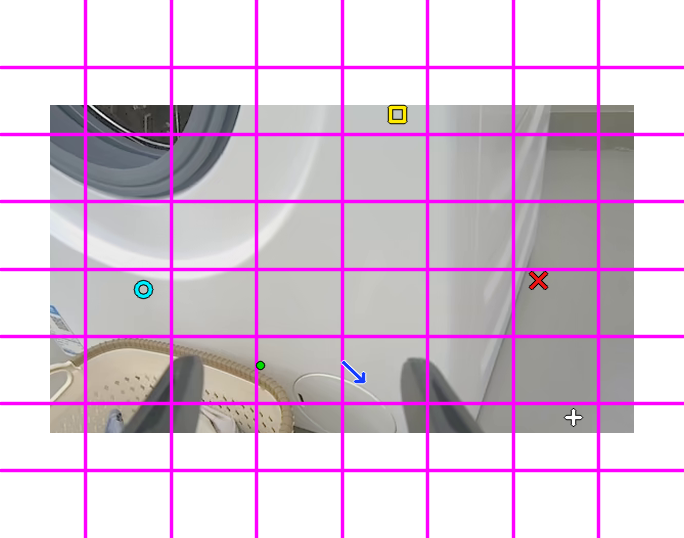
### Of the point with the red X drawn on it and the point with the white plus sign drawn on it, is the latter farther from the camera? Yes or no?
No

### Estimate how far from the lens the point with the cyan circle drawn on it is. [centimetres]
The image puts the point with the cyan circle drawn on it at a depth of 51.0 cm.

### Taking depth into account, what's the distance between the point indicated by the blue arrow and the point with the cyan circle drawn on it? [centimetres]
In the real scene, the point indicated by the blue arrow and the point with the cyan circle drawn on it are separated by 24.8 cm, point to point.

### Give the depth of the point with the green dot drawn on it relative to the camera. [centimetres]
The camera sees the point with the green dot drawn on it at a depth of 50.6 cm.

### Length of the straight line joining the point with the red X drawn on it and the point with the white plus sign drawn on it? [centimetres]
As the crow flies, the point with the red X drawn on it to the point with the white plus sign drawn on it is 24.4 cm.

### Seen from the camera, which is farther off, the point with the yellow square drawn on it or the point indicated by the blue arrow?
Between the point with the yellow square drawn on it and the point indicated by the blue arrow, the greater distance from the camera belongs to the point indicated by the blue arrow.

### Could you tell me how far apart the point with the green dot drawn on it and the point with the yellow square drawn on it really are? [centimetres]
The estimated distance from the point with the yellow square drawn on it to the point with the green dot drawn on it is 30.1 cm.

